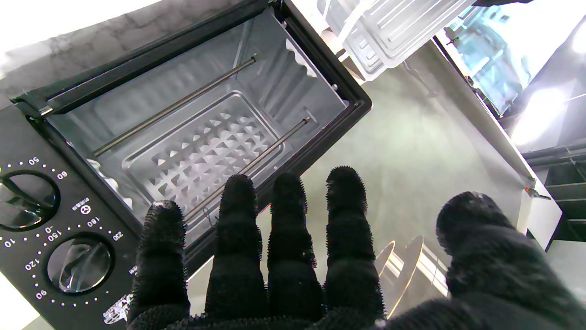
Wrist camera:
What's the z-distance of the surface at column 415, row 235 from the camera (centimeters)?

Roughly 81.1 centimeters.

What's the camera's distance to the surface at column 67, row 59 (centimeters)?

Approximately 19.5 centimeters.

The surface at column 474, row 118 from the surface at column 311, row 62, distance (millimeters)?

They're about 1297 millimeters apart.

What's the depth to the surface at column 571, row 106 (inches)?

About 102.5 inches from the camera.

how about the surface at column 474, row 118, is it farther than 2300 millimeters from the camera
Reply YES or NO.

NO.

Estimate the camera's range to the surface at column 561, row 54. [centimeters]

Its depth is about 253.5 centimeters.

